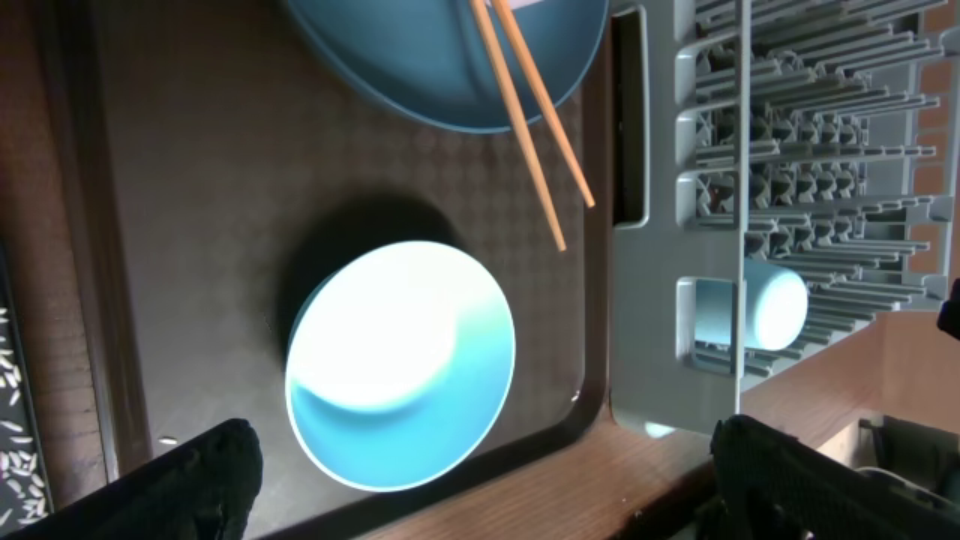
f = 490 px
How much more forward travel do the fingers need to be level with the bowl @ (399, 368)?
15.2 centimetres
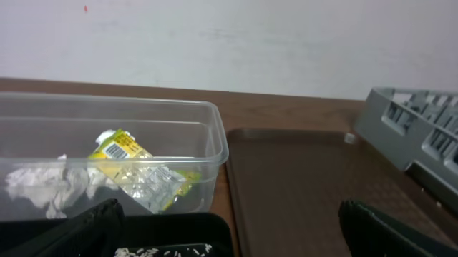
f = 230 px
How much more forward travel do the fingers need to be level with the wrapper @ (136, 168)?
11.3 centimetres
